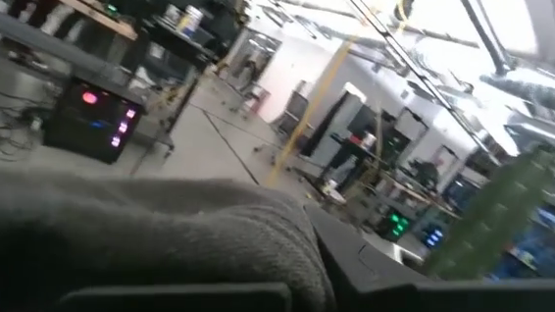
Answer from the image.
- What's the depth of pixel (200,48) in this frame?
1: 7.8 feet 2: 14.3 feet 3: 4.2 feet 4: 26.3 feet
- 1
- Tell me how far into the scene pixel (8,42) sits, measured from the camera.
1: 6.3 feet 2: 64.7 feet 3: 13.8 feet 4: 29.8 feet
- 1
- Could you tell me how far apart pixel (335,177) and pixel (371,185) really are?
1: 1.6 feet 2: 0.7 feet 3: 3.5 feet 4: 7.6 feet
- 1
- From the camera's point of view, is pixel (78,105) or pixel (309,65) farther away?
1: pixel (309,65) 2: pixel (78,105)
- 1
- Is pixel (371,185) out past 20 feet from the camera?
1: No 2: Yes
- 1
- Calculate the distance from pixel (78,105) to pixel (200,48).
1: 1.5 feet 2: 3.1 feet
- 2
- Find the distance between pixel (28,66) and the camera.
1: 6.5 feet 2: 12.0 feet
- 1
